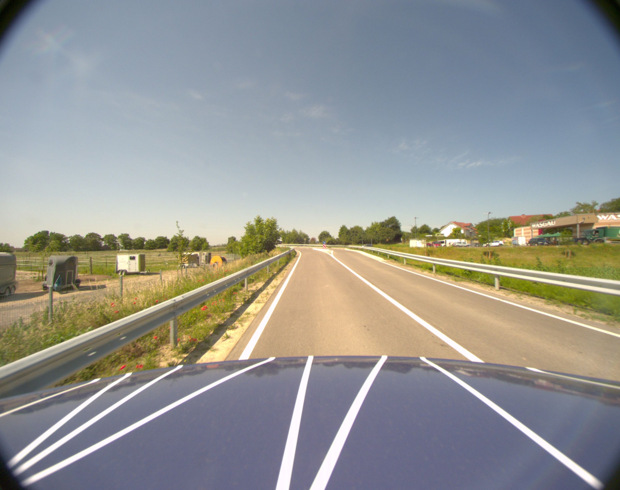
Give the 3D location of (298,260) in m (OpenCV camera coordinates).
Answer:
(-1.19, 1.17, 20.05)

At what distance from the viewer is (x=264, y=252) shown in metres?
21.5

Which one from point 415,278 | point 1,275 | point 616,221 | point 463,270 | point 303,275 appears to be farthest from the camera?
point 616,221

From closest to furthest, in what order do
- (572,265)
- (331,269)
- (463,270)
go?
1. (463,270)
2. (331,269)
3. (572,265)

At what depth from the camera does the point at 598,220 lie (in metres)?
45.1

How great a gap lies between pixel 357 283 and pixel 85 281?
2615 centimetres

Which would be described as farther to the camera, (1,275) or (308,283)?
(1,275)

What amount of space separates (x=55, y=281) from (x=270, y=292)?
61.2 feet

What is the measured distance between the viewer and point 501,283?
7.91 meters

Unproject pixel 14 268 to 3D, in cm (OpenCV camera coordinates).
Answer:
(-2024, 143, 1484)

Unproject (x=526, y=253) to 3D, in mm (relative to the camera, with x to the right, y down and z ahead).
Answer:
(37593, 1037, 37974)

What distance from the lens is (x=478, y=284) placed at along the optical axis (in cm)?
872

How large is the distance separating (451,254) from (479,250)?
207 inches

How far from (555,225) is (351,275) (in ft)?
235

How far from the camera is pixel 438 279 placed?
9866 millimetres

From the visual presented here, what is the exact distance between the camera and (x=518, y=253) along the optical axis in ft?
126

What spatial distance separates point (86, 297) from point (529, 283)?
22646 mm

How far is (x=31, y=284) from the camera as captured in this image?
17.7 meters

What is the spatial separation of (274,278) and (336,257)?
1175 cm

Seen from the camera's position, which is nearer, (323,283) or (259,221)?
(323,283)

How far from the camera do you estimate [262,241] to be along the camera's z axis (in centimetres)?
2182

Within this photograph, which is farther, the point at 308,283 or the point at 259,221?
the point at 259,221

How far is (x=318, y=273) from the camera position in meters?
11.6
